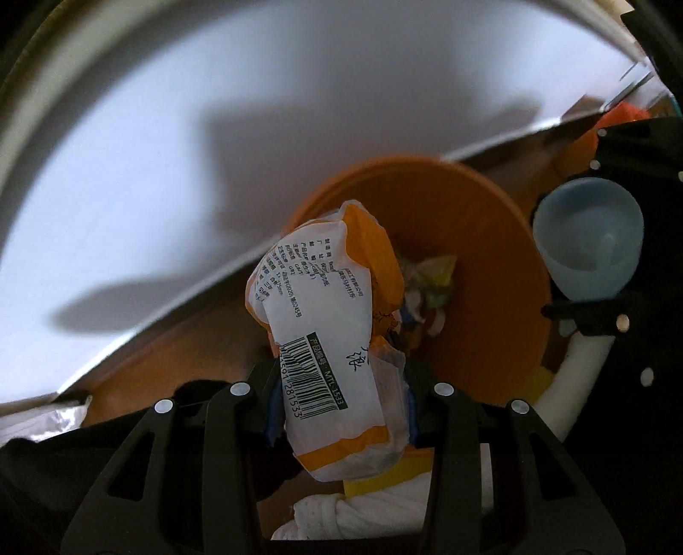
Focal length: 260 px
**Question:** Quick check: how far is pixel (411, 489) from pixel (316, 275) in centimetres? Format: JSON
**Answer:** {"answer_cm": 18.8}

**Question:** More than 60 centimetres between the camera and pixel (449, 355)? Format: JSON
**Answer:** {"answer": false}

**Question:** how far pixel (149, 325) from pixel (449, 355)
Give it in centimetres. Format: JSON
**Answer:** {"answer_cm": 48.5}

**Question:** Which is nearer to the camera, would you say: pixel (411, 489) or pixel (316, 275)? Format: JSON
**Answer:** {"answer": "pixel (316, 275)"}

**Question:** Tell me the distance from the camera to pixel (149, 325). Give it in centimetres. Format: JSON
**Answer:** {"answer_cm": 36.4}

**Question:** Depth to pixel (286, 328), please. Give it in centimetres. Format: JSON
**Answer:** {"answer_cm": 9.2}

**Question:** Which has more distance from the camera: pixel (286, 320) or pixel (260, 422)? Format: JSON
**Answer:** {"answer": "pixel (286, 320)"}

**Question:** How far would I have to move to get from pixel (286, 320) to pixel (260, 422) in a straight line in centimetres? Format: JSON
**Answer:** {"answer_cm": 3.8}

